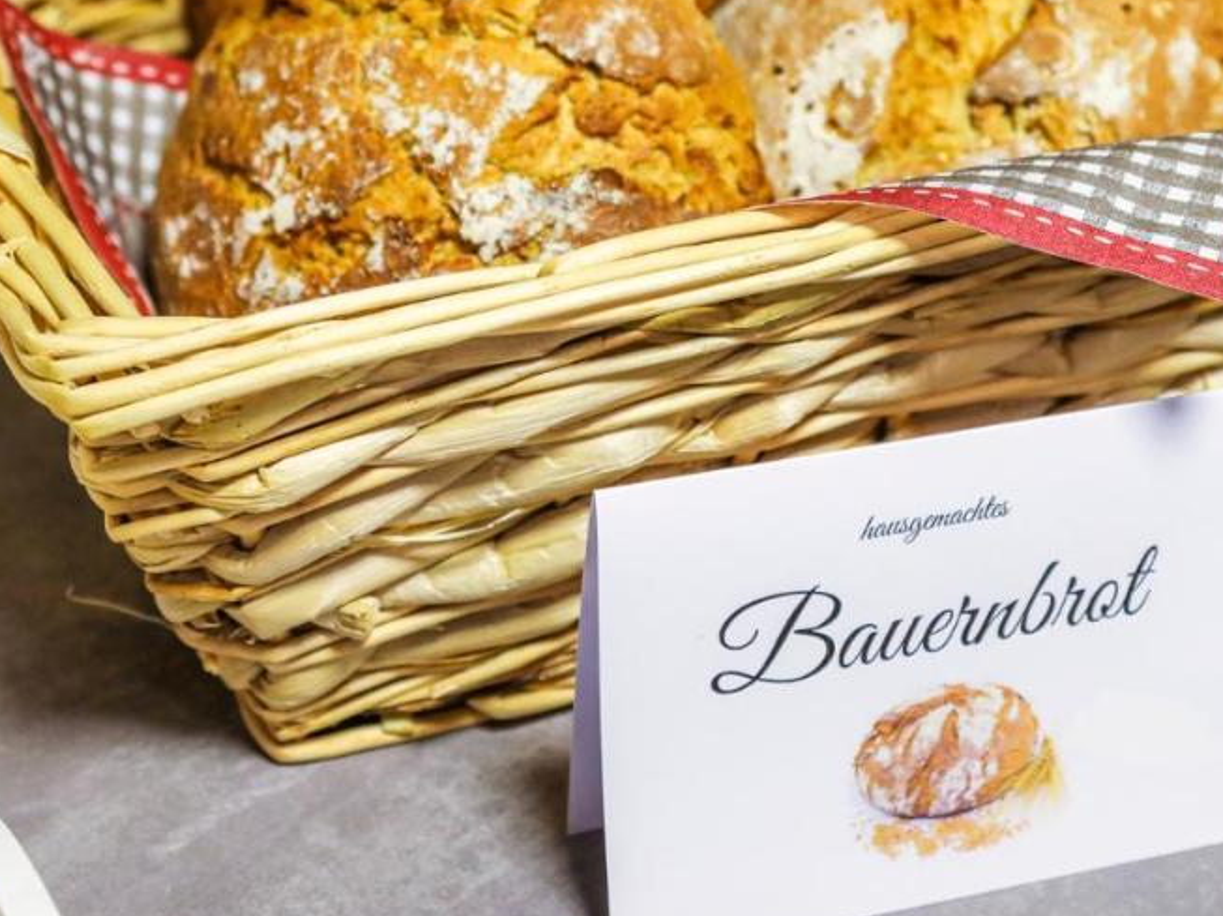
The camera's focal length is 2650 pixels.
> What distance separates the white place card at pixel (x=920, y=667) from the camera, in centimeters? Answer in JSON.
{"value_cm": 58.3}
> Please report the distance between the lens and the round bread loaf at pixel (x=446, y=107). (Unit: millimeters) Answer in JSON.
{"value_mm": 614}
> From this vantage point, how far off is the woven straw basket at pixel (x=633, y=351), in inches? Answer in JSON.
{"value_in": 22.3}
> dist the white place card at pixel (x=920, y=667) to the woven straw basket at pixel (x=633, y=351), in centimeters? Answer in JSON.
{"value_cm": 9.5}
